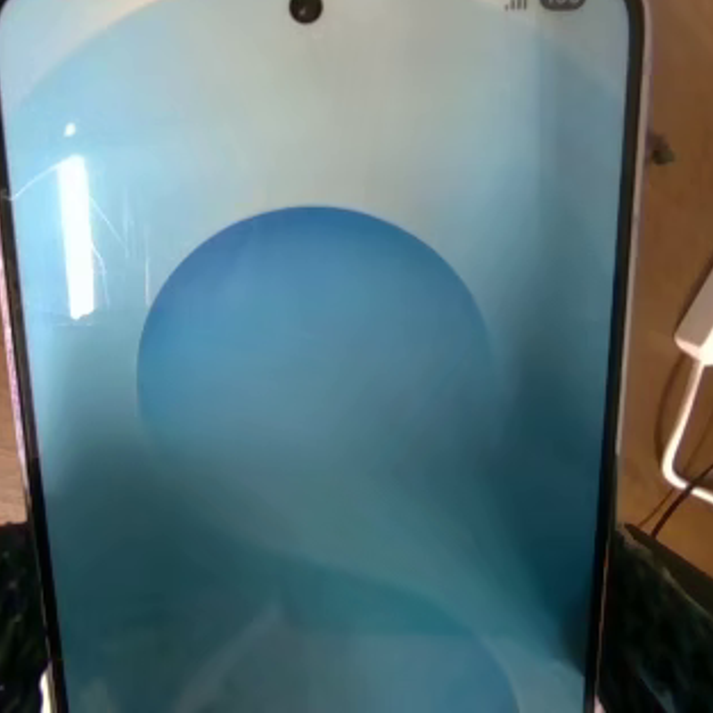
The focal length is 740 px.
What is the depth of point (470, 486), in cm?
8.7
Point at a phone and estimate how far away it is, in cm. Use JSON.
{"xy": [313, 133], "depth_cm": 7.9}
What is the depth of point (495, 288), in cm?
8.2
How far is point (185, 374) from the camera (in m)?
0.084
